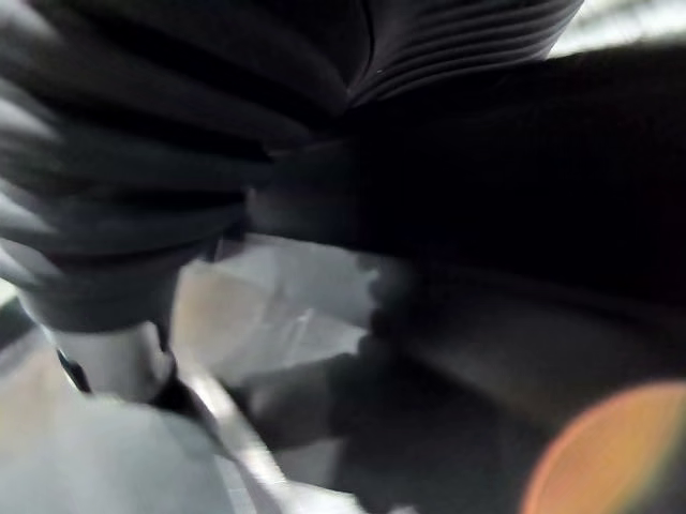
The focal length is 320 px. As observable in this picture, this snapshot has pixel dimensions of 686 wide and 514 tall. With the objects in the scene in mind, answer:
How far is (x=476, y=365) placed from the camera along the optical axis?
67 mm

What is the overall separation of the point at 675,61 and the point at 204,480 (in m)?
0.170

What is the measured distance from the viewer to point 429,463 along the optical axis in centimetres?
6.2

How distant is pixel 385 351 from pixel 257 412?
0.039m

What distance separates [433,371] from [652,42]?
0.358ft

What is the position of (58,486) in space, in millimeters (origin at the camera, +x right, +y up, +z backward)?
(-119, -93, -137)

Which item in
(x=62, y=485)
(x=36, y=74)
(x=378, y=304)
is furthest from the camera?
(x=62, y=485)

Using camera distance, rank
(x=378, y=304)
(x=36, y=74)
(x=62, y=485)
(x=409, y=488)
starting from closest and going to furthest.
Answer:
(x=36, y=74)
(x=409, y=488)
(x=378, y=304)
(x=62, y=485)

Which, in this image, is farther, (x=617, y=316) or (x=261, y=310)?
(x=261, y=310)

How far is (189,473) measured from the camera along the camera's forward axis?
0.087 m

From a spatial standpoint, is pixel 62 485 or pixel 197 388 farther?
pixel 62 485

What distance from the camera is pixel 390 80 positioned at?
8.6 cm

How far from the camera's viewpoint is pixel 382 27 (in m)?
0.082

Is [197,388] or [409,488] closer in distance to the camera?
[409,488]

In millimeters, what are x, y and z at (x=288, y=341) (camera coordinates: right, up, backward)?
(-13, -21, -95)

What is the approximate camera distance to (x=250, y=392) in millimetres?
91

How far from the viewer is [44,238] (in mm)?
60

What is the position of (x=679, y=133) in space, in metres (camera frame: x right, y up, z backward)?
(0.078, 0.031, -0.071)

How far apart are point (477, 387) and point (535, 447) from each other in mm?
13

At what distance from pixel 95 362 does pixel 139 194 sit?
0.052 meters

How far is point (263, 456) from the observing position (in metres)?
0.086

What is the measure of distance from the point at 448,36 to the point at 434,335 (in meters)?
0.070

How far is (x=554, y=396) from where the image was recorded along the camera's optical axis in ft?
0.189
